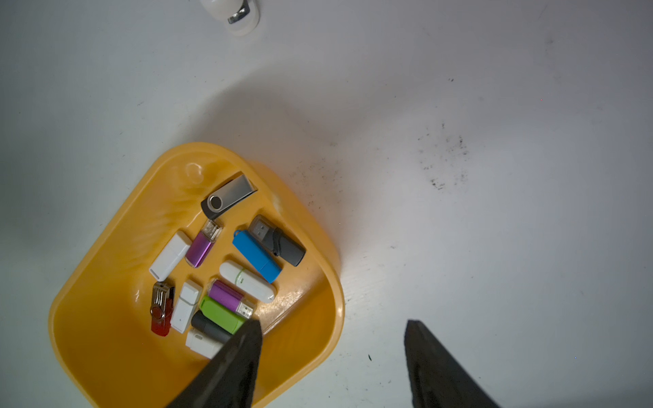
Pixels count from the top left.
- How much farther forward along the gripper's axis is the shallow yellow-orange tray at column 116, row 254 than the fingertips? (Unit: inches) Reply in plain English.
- 3.5 in or so.
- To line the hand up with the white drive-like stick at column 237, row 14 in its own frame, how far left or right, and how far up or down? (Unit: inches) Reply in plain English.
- Shift 2.7 in left and 5.1 in up.
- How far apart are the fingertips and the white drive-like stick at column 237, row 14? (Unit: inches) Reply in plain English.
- roughly 8.1 in
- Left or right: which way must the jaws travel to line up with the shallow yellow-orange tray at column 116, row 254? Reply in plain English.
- The shallow yellow-orange tray at column 116, row 254? left.
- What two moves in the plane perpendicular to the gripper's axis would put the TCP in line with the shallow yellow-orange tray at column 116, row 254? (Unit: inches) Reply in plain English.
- You'd move 6.9 in left and 1.3 in down.
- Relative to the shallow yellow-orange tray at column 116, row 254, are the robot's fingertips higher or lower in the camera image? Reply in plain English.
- The robot's fingertips are lower in the camera image.
